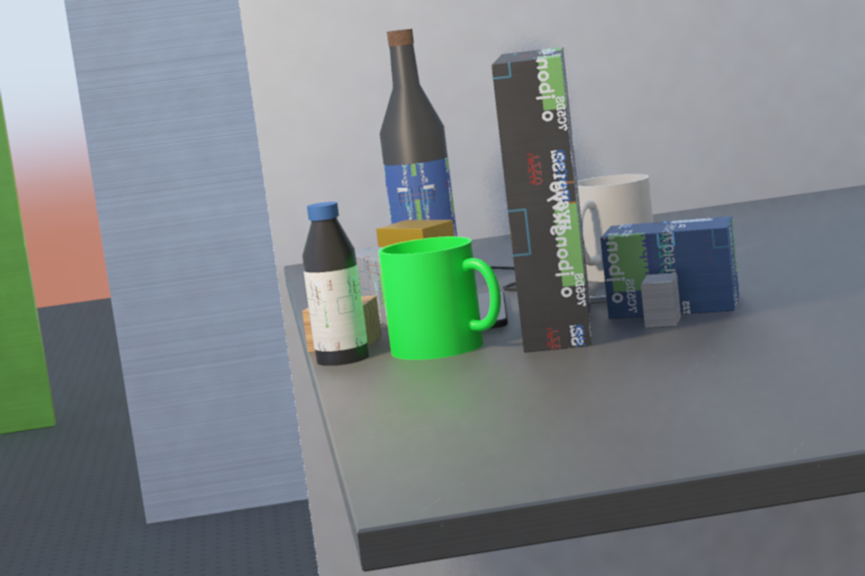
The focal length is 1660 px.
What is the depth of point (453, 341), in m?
1.575
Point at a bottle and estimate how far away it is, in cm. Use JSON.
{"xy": [414, 143], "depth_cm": 189.0}
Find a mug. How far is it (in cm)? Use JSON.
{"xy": [435, 297], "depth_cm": 156.5}
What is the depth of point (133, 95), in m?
3.201
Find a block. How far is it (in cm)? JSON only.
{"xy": [660, 301], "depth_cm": 158.3}
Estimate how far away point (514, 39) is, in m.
2.234
